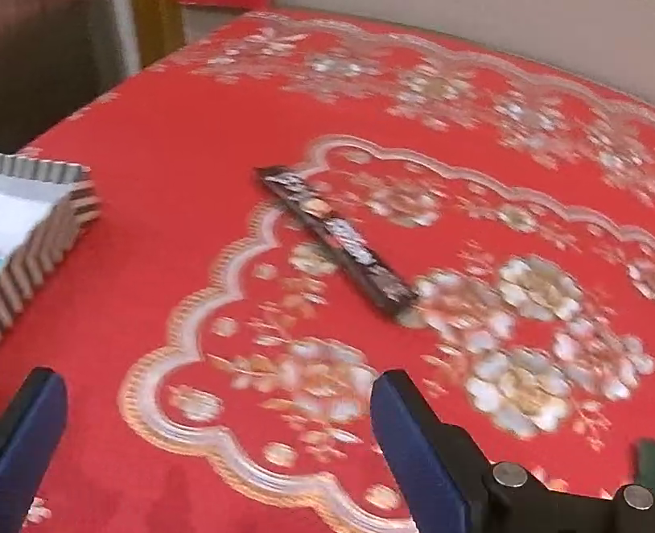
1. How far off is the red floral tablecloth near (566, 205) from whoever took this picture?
Depth: 360 mm.
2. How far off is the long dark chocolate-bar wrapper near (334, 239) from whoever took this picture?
Depth: 294 mm.
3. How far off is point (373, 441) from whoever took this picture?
Depth: 219 mm.
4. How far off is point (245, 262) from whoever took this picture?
Depth: 291 mm.
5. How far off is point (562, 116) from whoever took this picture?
Depth: 468 mm.
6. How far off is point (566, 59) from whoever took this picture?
Depth: 561 mm.
